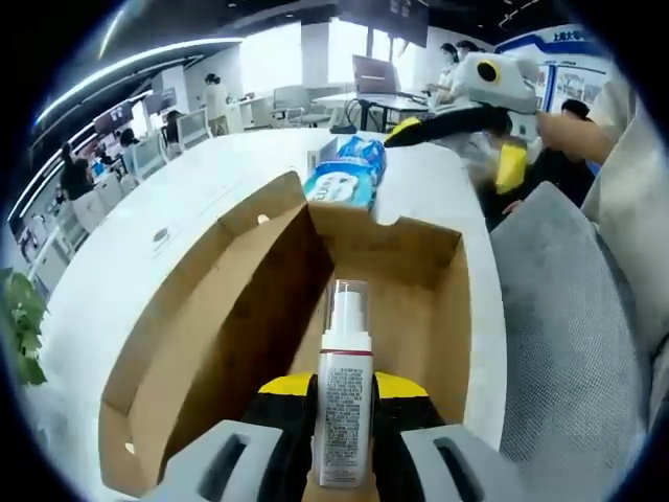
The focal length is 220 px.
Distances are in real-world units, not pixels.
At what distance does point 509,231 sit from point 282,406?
393 millimetres

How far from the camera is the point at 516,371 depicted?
0.645ft

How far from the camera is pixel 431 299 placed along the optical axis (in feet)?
0.780

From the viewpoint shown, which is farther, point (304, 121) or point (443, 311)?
point (304, 121)

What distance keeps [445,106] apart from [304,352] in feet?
0.999

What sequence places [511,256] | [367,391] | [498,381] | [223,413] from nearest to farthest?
1. [367,391]
2. [223,413]
3. [498,381]
4. [511,256]

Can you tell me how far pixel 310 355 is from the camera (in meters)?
0.199

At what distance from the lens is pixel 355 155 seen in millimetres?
390

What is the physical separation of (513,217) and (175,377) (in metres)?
0.479

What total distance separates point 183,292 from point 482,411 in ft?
1.181

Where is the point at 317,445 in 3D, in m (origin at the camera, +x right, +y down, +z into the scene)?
(-0.013, 0.081, 0.079)

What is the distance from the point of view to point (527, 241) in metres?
0.253

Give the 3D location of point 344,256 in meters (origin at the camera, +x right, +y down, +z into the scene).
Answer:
(0.000, -0.017, 0.248)

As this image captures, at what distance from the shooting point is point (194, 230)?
326 millimetres

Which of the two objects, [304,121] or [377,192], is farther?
[304,121]

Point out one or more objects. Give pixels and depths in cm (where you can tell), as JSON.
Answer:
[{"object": "white spray bottle", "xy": [345, 387], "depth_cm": 9.3}, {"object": "open cardboard shoe box", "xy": [397, 314], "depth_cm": 22.7}, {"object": "grey mesh chair", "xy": [570, 346]}]

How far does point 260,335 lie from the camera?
0.163 m

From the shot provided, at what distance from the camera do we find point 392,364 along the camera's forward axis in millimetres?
192
